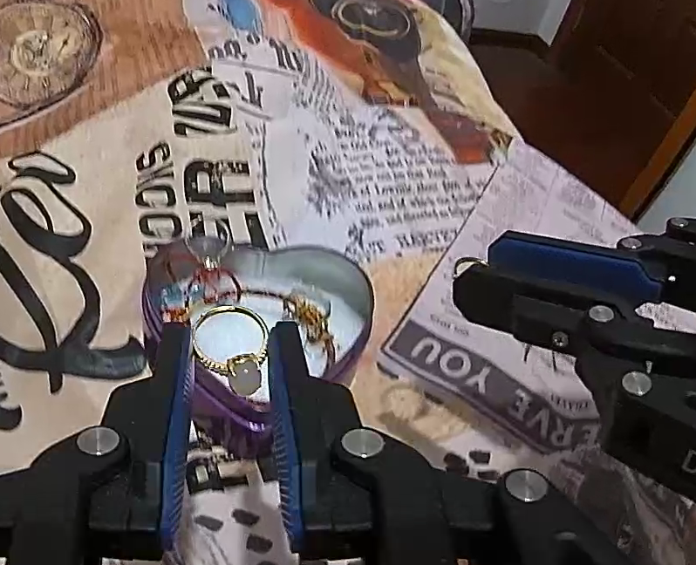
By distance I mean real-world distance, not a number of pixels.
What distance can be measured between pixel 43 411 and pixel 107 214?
0.120 m

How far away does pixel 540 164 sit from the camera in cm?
41.9

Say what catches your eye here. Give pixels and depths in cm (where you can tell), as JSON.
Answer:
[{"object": "pale stone", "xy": [233, 342]}, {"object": "newspaper-print bedspread", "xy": [58, 185], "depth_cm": 28.3}, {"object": "purple heart-shaped tin", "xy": [342, 355], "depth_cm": 22.1}]

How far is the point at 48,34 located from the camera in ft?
1.412

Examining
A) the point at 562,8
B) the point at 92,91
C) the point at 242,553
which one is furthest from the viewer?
the point at 562,8

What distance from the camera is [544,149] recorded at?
1.673 metres

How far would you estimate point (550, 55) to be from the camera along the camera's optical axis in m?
2.086

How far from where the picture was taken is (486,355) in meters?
0.272

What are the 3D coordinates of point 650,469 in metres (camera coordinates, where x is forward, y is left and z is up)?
(0.094, -0.064, -0.040)

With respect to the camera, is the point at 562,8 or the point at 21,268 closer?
the point at 21,268

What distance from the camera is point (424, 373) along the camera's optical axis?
262 mm

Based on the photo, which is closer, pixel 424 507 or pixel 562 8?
pixel 424 507

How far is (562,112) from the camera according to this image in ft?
6.168

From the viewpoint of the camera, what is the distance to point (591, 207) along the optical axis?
0.391 metres

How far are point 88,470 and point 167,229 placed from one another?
0.699 feet

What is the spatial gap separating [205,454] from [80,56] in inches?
16.29

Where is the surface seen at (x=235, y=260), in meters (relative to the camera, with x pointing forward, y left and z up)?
(0.243, 0.052, 0.010)

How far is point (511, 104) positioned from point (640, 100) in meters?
0.553
